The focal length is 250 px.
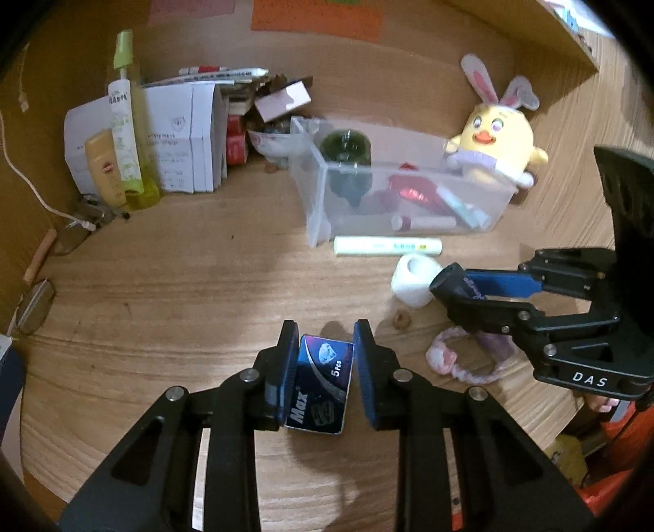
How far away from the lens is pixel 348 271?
0.677 feet

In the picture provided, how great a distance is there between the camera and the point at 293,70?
0.307 metres

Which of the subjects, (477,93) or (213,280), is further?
(477,93)

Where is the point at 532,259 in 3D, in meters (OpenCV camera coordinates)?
(0.149, -0.004, 0.136)

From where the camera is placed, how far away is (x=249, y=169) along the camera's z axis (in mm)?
322

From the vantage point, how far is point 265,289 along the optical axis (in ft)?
0.600

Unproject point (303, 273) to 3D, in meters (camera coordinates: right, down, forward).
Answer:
(-0.019, 0.007, 0.199)

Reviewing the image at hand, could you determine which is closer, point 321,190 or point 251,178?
point 321,190

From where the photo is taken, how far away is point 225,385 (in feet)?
0.234

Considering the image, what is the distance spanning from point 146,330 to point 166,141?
0.206 m

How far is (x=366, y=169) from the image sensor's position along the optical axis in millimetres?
179

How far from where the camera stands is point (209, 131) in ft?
0.705

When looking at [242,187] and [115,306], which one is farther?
[242,187]

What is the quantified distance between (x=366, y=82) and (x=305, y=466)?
0.483 meters

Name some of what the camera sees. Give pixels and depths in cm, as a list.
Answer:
- small blue cardboard box (321, 385): 11.1 cm

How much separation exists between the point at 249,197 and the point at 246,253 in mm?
94

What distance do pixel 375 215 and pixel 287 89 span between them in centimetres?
22.2

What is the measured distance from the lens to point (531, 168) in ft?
1.113
